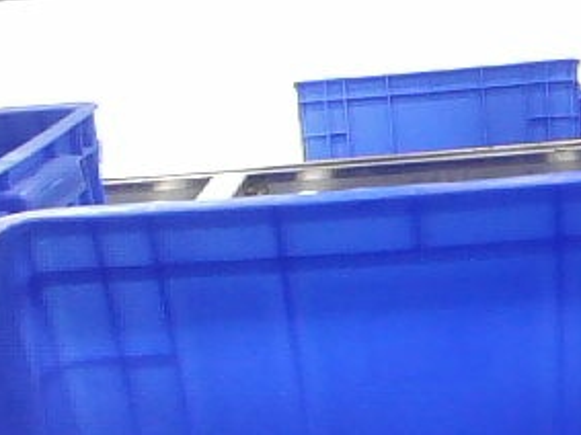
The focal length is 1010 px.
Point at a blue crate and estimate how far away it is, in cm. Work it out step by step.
Location: (495, 103)
Edge pixels: (303, 121), (579, 98)
Size in the image = √((579 − 303)² + (121 − 98)²) = 277 px
True size ≈ 42.2 cm
Depth = focal length × true size / size in the image = 1010 × 42.2 / 277 = 153.9 cm
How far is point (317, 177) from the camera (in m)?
1.19
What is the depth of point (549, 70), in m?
1.53
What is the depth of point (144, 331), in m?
0.53
